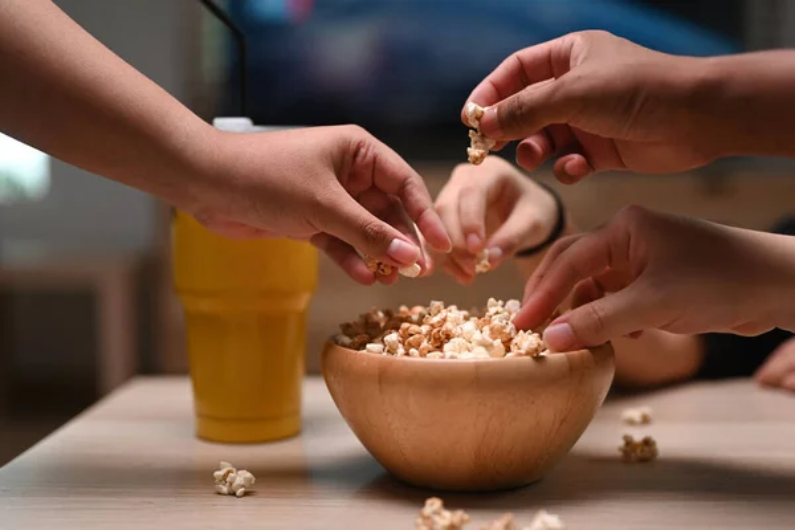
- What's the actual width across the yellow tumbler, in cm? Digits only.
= 9.4
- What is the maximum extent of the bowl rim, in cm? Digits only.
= 18.8
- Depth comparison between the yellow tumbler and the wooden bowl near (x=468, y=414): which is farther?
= yellow tumbler
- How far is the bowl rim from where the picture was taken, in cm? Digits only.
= 85.0
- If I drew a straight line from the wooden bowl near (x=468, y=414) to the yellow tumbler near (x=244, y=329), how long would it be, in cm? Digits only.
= 26.5
